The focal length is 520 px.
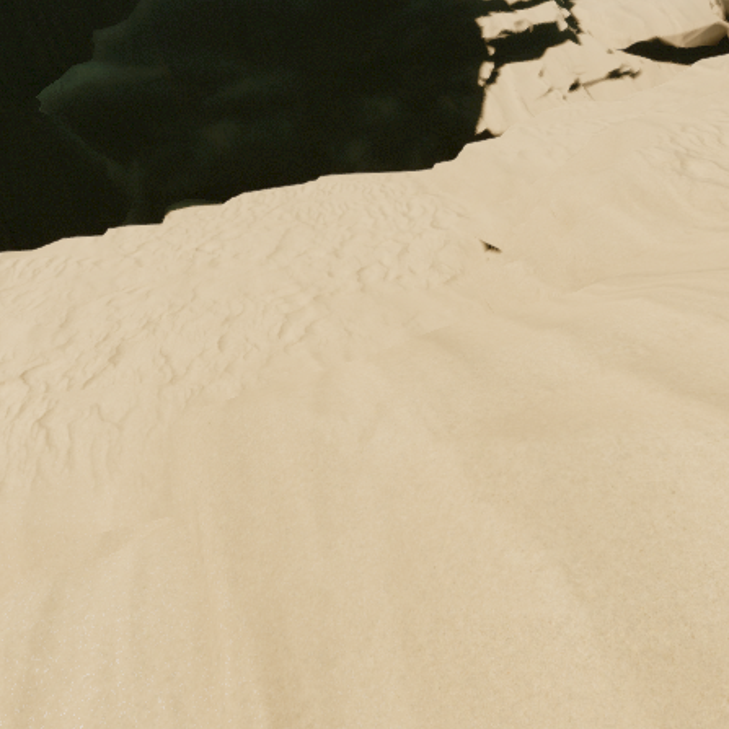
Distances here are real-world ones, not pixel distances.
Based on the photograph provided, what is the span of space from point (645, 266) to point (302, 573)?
436cm

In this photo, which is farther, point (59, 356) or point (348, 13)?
point (348, 13)

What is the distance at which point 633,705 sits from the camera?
166cm

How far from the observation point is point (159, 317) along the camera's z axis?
837 cm

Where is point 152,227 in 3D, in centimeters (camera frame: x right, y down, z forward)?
(-485, -313, 1255)

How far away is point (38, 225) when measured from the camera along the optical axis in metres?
20.3

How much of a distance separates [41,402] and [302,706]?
242 inches

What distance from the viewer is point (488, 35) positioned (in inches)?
721

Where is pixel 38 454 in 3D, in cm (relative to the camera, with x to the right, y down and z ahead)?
(-377, 107, 628)

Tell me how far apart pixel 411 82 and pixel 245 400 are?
1816cm

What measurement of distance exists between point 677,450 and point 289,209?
11.6 metres

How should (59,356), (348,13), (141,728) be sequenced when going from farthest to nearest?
(348,13)
(59,356)
(141,728)

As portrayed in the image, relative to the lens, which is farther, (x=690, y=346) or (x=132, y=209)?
(x=132, y=209)

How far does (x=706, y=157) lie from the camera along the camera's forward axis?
20.4 feet

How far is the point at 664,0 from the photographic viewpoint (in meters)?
19.7

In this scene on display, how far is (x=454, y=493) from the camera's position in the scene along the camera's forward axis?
241 cm

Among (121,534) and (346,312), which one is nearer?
(121,534)

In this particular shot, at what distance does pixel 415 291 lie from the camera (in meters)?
8.61

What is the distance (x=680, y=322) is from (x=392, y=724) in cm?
267

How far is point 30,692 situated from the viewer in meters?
2.93

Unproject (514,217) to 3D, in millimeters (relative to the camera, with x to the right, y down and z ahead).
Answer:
(2451, -2347, 8410)

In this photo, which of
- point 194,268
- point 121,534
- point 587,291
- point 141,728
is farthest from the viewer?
point 194,268

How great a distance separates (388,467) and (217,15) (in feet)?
66.1
